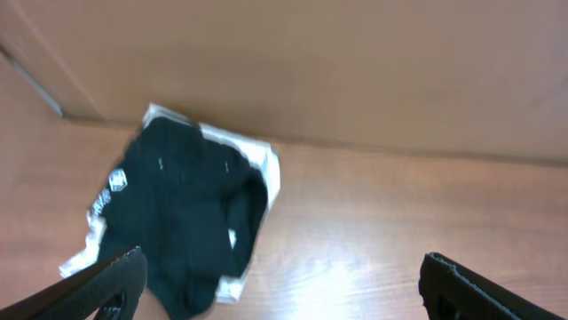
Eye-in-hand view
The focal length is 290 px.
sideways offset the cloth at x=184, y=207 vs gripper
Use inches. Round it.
6 inches left
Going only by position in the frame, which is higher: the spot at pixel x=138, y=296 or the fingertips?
the fingertips
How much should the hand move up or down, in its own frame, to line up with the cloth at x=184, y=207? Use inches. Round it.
6 inches down
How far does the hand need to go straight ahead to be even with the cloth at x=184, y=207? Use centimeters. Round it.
26 centimeters
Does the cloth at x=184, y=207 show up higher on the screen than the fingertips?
yes
